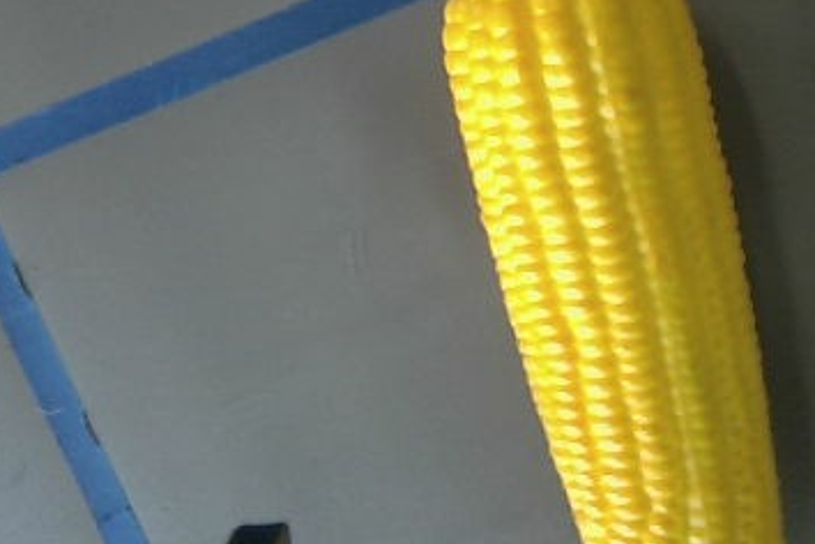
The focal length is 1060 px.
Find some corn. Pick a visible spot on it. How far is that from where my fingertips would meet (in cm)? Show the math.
Where the fingertips would meet: pixel (608, 543), depth ~ 16.0 cm
Corn: pixel (574, 63), depth ~ 20.8 cm
Forward = object depth - fingertip depth = 20.8 - 16.0 = 4.8 cm
Right of the fingertips ~ -0.3 cm
Down from the fingertips ~ -7.6 cm
Straight-line distance = sqrt(forward**2 + right**2 + down**2) = sqrt(4.8**2 + (-0.3)**2 + (-7.6)**2) = 9.0 cm
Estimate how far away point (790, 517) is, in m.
0.261
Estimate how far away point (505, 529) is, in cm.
26.4
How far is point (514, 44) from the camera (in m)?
0.208
